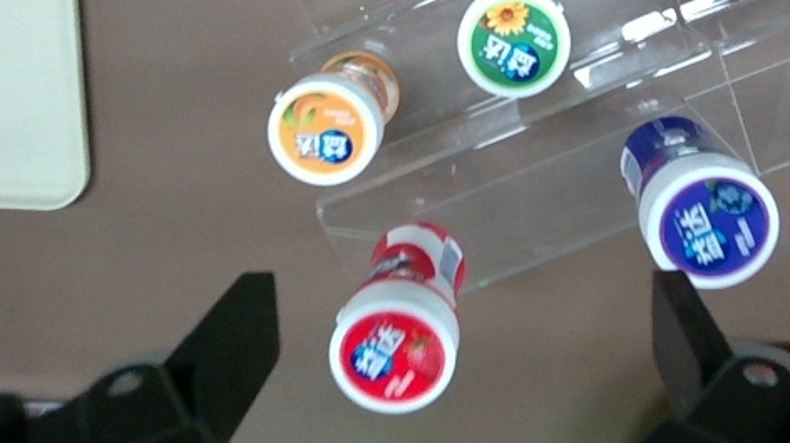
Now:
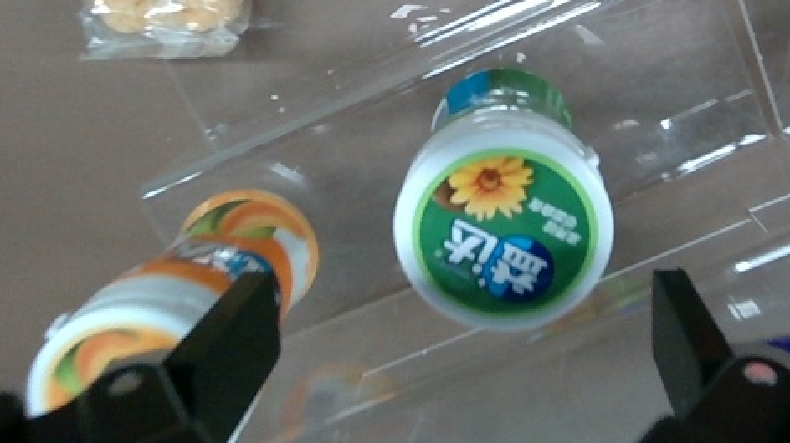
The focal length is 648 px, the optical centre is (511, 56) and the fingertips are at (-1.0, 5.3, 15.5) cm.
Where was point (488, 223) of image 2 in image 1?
[506, 37]
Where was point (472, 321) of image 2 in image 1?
[496, 91]
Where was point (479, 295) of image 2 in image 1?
[500, 76]
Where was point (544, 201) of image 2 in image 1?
[535, 26]
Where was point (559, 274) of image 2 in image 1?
[542, 66]
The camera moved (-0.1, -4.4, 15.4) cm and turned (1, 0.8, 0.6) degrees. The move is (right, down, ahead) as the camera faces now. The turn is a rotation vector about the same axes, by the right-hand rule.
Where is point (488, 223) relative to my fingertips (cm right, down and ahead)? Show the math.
Same point in image 1: (506, 37)
Lens distortion: small
With the camera's turn undone = (506, 37) rotated by (-1, -0.8, -0.6) degrees = (497, 48)
Shift in y = 48 - 223 = -175 px
Pixels from centre = 48 - 56 = -8 px
Depth = (focal length * move down - pixels from centre * move ahead) / shift = (648 * (-4.4) - (-8) * 15.4) / (-175) = (-2851.2 - (-123.2)) / (-175) = -2728 / (-175) = 15.6 cm
Right of the camera = (x - centre x) * depth / focal length = (488 - 511) * 15.6 / 648 = -0.6 cm
Down from the camera = (y - centre y) * depth / focal length = (223 - 56) * 15.6 / 648 = 4.0 cm
Offset = (right, down, depth) - fingertips = (-0.6, 4.0, 15.6) - (-1.0, 5.3, 15.5) = (0.4, -1.3, 0.1) cm
If I closed now, would that point be between the fingertips? maybe
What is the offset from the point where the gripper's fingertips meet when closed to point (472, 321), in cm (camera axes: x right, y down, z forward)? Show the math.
Same point in image 1: (496, 91)
Lens distortion: small
With the camera's turn undone = (496, 91) rotated by (-1, -0.8, -0.6) degrees = (487, 103)
Shift in y = 103 - 321 = -218 px
Pixels from centre = 103 - 56 = 47 px
Depth = (focal length * move down - pixels from centre * move ahead) / shift = (648 * (-4.4) - 47 * 15.4) / (-218) = (-2851.2 - 723.8) / (-218) = -3575 / (-218) = 16.4 cm
Right of the camera = (x - centre x) * depth / focal length = (472 - 511) * 16.4 / 648 = -1.0 cm
Down from the camera = (y - centre y) * depth / focal length = (321 - 56) * 16.4 / 648 = 6.7 cm
Offset = (right, down, depth) - fingertips = (-1.0, 6.7, 16.4) - (-1.0, 5.3, 15.5) = (0.0, 1.4, 0.9) cm
If I closed now, would that point be between the fingertips? maybe
